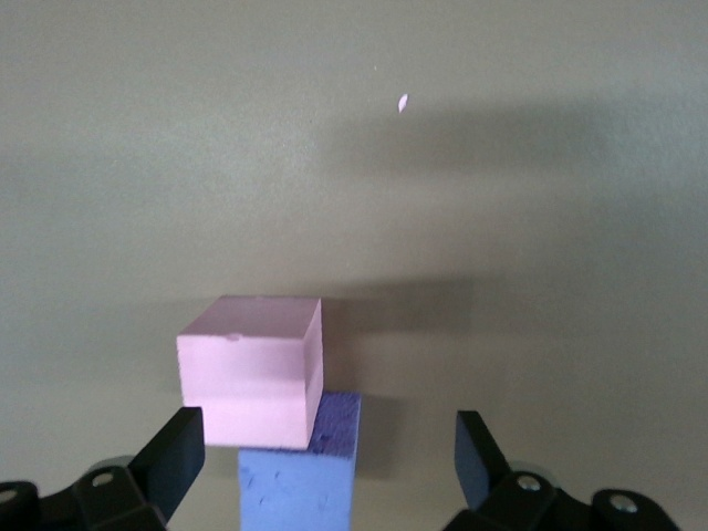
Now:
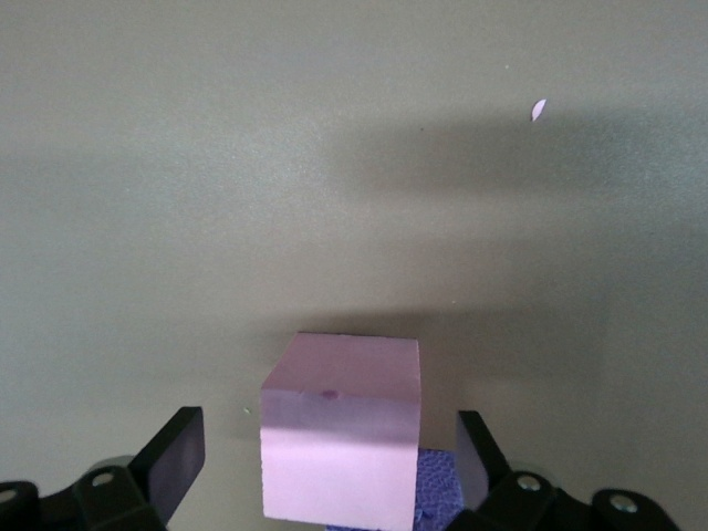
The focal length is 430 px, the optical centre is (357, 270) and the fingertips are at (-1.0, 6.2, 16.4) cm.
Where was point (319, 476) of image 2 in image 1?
[230, 405]
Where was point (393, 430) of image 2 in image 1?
[284, 365]
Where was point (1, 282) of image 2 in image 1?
out of view
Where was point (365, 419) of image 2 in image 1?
[262, 357]
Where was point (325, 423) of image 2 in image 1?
[231, 361]
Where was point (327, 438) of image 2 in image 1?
[233, 374]
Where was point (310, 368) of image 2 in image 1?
[222, 320]
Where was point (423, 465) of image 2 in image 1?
[329, 402]
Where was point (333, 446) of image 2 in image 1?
[239, 380]
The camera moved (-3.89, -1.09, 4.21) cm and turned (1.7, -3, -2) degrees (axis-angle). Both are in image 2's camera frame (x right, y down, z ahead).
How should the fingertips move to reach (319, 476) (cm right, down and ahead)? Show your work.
In image 1: (230, 405)
Lens distortion: small
With the camera's turn undone = (230, 405) rotated by (-1.7, 3, 2) degrees = (248, 413)
Disparity in x = 248 - 319 = -71 px
Pixels from centre = 248 - 357 = -109 px
Depth = (focal length · move right - pixels from centre · move ahead) / disparity = (430 · (-3.89) - (-109) · 4.21) / (-71) = (-1672.7 - (-458.89)) / (-71) = -1213.81 / (-71) = 17.1 cm
Right of the camera = (x - centre x) · depth / focal length = (319 - 357) · 17.1 / 430 = -1.5 cm
Down from the camera = (y - centre y) · depth / focal length = (476 - 270) · 17.1 / 430 = 8.2 cm
Offset = (right, down, depth) - fingertips = (-1.5, 8.2, 17.1) - (-1.0, 6.2, 16.4) = (-0.5, 2.0, 0.7) cm
Would the fingertips close on that exact spot? no
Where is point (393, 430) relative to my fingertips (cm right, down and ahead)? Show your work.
In image 1: (284, 365)
Lens distortion: small
With the camera's turn undone = (284, 365) rotated by (-1.7, 3, 2) degrees = (303, 375)
Disparity in x = 303 - 393 = -90 px
Pixels from centre = 303 - 357 = -54 px
Depth = (focal length · move right - pixels from centre · move ahead) / disparity = (430 · (-3.89) - (-54) · 4.21) / (-90) = (-1672.7 - (-227.34)) / (-90) = -1445.36 / (-90) = 16.1 cm
Right of the camera = (x - centre x) · depth / focal length = (393 - 357) · 16.1 / 430 = 1.3 cm
Down from the camera = (y - centre y) · depth / focal length = (430 - 270) · 16.1 / 430 = 6.0 cm
Offset = (right, down, depth) - fingertips = (1.3, 6.0, 16.1) - (-1.0, 6.2, 16.4) = (2.3, -0.2, -0.3) cm
Would the fingertips close on that exact spot? maybe
